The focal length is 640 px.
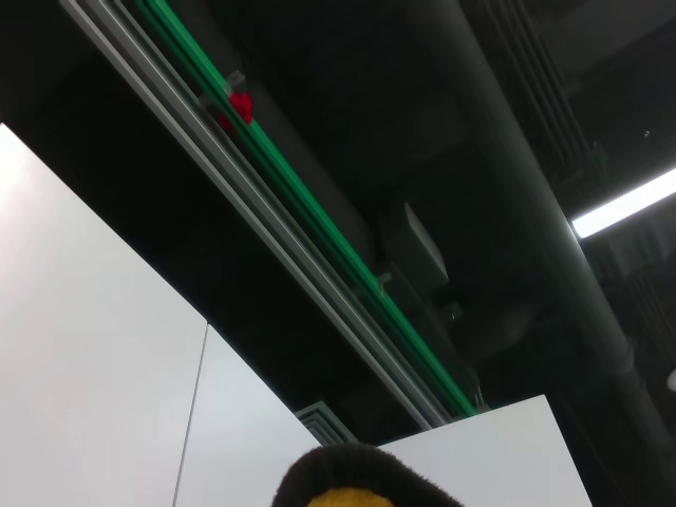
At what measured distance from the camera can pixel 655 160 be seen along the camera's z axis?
3.253 meters

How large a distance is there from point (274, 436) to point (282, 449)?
26 mm

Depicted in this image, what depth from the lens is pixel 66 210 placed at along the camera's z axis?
2.761 ft

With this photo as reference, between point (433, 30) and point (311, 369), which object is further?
point (311, 369)

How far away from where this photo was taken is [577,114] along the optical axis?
3.045 meters

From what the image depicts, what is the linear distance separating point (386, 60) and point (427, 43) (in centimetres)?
18.1

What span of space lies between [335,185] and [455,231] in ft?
2.508

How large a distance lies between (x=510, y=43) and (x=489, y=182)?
2.072 feet

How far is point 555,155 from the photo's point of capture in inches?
123.17

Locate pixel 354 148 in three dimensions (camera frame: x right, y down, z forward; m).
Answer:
(0.106, -0.492, 2.923)

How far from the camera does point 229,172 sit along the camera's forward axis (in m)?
2.204

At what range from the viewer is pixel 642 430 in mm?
4081

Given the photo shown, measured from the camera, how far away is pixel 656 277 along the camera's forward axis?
369.2 cm

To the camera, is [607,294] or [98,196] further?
[607,294]

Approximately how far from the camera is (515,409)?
114.2cm

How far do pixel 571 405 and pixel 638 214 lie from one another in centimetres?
132.8

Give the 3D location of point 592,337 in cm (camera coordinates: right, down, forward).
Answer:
(143.4, 44.6, 356.7)

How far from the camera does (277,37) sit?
2.602m

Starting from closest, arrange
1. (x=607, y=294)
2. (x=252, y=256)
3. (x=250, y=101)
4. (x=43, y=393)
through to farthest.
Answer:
(x=43, y=393)
(x=250, y=101)
(x=252, y=256)
(x=607, y=294)

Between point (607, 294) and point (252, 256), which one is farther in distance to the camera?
point (607, 294)

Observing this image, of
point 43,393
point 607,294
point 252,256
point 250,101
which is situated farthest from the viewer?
point 607,294

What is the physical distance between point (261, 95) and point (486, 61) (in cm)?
96.3

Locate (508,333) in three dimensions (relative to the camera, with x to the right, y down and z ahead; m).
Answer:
(0.993, 0.430, 3.612)
